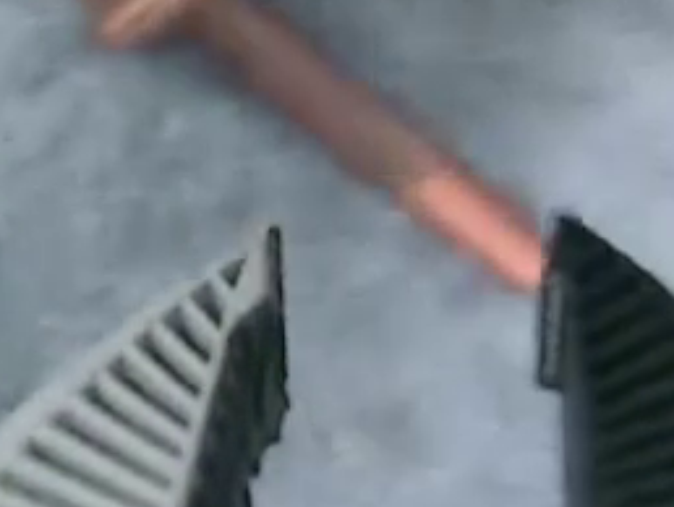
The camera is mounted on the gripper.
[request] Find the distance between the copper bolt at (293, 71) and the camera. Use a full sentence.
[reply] The range from the camera to the copper bolt at (293, 71) is 5.6 inches.
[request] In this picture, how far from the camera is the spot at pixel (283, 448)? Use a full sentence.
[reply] In this image, the depth of the spot at pixel (283, 448) is roughly 6.0 inches.
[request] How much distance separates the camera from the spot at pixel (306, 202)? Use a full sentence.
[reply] In camera coordinates, the spot at pixel (306, 202) has a depth of 5.9 inches.
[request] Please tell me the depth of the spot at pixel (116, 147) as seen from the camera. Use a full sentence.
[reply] From the look of it, the spot at pixel (116, 147) is 5.5 inches from the camera.
